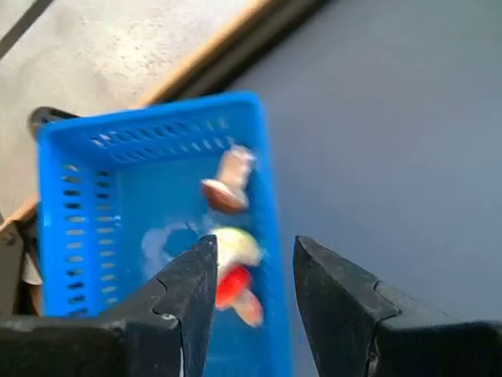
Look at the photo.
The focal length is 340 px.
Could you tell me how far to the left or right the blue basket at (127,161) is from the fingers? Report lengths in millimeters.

74 mm left

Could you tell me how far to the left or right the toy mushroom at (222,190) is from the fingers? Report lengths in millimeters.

13 mm left

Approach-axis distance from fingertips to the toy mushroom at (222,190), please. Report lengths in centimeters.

around 8.3 cm

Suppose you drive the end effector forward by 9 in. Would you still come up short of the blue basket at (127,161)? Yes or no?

no

